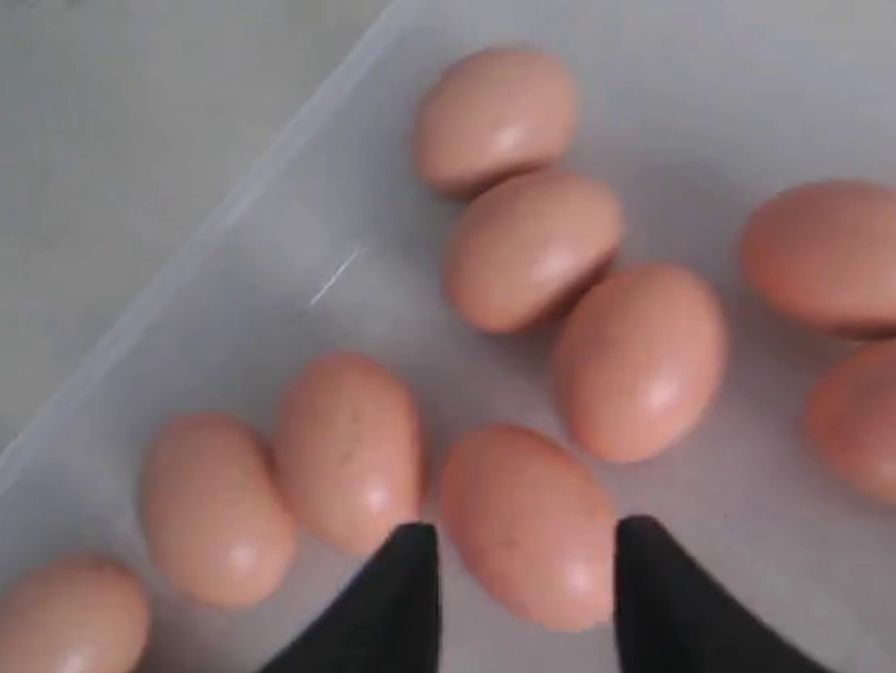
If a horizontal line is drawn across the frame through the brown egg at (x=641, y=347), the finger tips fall below it.
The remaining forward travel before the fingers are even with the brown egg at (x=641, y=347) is 9 centimeters.
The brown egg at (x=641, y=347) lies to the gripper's right.
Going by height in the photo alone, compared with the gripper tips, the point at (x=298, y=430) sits higher.
